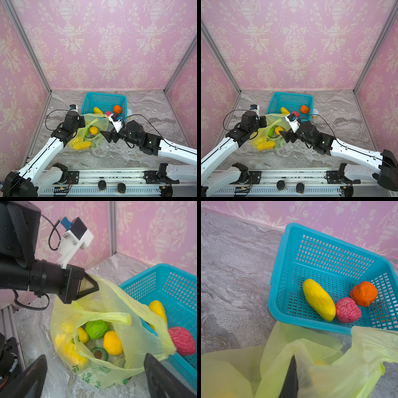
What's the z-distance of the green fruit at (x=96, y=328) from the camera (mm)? Roughly 350 mm.
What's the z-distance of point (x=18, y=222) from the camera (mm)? Roughly 121 mm.
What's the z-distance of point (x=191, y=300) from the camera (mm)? Roughly 399 mm.
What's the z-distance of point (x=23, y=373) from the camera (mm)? Roughly 70 mm.
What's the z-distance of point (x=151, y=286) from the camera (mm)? Roughly 463 mm.
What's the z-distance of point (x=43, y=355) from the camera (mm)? Roughly 91 mm.
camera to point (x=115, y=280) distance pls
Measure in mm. Close to 583 mm.
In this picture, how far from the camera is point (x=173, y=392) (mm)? 64 mm, roughly.
